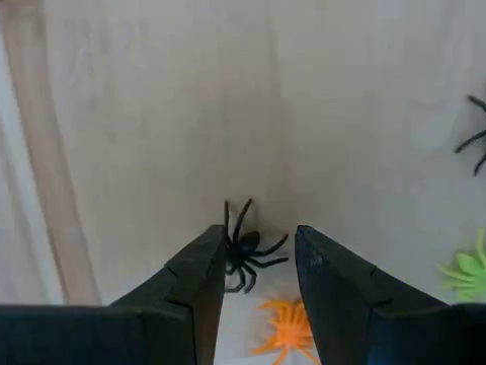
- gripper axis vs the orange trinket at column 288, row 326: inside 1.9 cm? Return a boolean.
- false
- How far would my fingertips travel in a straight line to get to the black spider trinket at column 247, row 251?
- 1.6 cm
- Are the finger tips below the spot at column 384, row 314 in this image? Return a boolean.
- false
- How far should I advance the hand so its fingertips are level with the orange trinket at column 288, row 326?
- 0.6 cm
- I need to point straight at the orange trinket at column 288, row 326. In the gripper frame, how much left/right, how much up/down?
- right: 1.1 cm / down: 4.1 cm
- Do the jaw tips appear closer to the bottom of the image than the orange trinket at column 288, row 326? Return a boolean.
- false
